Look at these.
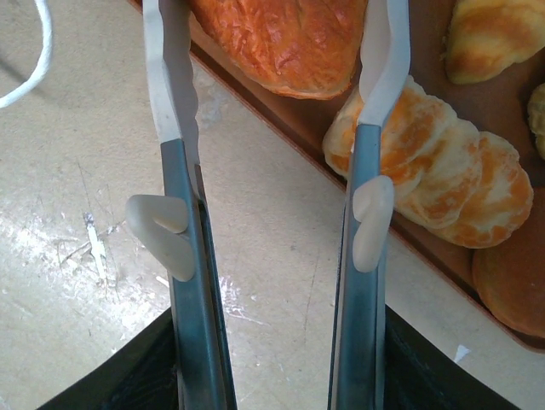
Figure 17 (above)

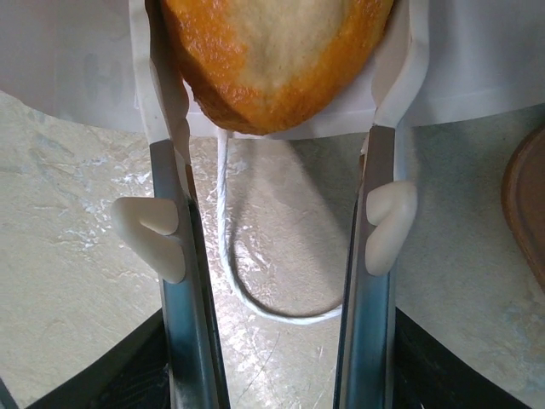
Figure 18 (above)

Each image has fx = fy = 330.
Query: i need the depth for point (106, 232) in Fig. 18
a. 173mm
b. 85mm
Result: a
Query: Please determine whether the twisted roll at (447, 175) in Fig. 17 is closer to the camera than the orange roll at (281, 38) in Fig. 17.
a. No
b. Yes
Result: a
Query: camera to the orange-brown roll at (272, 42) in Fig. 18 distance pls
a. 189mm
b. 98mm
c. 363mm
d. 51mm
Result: b
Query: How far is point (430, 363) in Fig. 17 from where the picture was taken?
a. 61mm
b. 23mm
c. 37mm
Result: a
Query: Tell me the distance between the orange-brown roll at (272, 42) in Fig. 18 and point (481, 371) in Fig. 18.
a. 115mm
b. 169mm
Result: b
